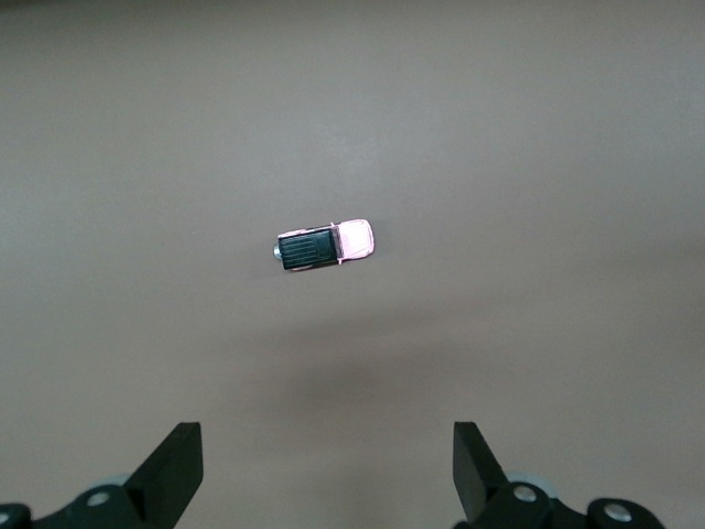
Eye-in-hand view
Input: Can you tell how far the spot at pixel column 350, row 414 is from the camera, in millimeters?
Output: 624 mm
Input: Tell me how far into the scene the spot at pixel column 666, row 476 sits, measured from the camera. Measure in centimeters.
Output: 63.7 cm
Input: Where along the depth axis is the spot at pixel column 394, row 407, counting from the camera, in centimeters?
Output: 62.2 cm
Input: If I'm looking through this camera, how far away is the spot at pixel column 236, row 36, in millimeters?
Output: 559 mm
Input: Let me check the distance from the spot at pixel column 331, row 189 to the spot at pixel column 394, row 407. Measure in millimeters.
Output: 326 mm
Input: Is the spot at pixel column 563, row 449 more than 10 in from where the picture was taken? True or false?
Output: true
